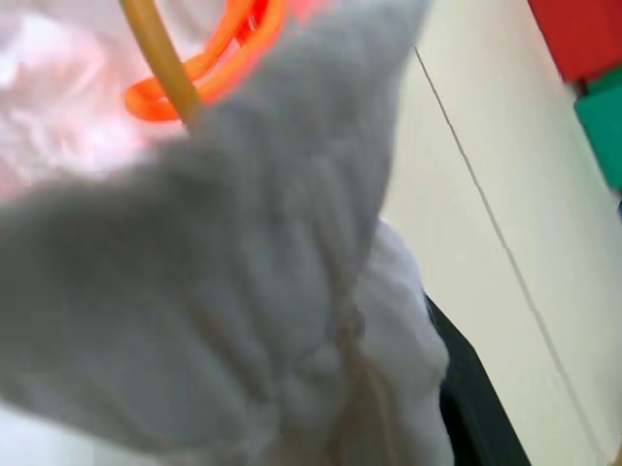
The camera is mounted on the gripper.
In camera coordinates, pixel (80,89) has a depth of 11.1 centimeters.
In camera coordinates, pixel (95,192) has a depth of 7.7 centimeters.
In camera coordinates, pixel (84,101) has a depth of 11.1 centimeters.
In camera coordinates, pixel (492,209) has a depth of 26.5 centimeters.
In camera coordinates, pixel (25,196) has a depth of 7.9 centimeters.
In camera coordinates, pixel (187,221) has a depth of 7.8 centimeters.
